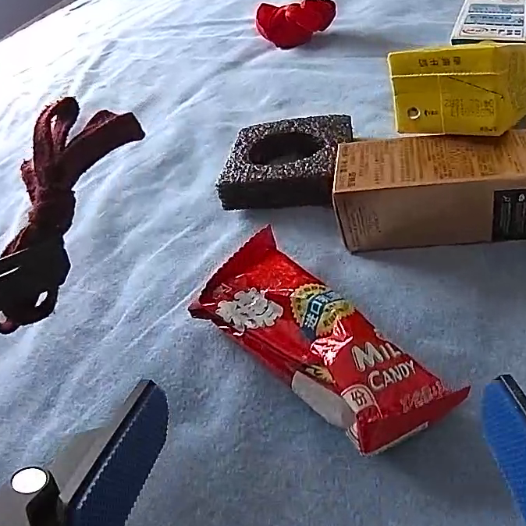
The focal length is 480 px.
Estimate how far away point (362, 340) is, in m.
0.149
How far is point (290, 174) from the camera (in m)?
0.234
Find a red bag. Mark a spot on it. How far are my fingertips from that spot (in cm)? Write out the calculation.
Where the fingertips would meet: pixel (325, 391), depth ≈ 12.9 cm
Red bag: pixel (300, 327), depth ≈ 16.0 cm
Ahead = object depth − fingertip depth = 16.0 − 12.9 = 3.1 cm
Right of the fingertips ≈ -0.8 cm
Down from the fingertips ≈ -1.4 cm
Total distance = √(ahead² + right² + down²) = √(3.1² + (-0.8)² + (-1.4)²) = 3.5 cm
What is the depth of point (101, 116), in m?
0.181
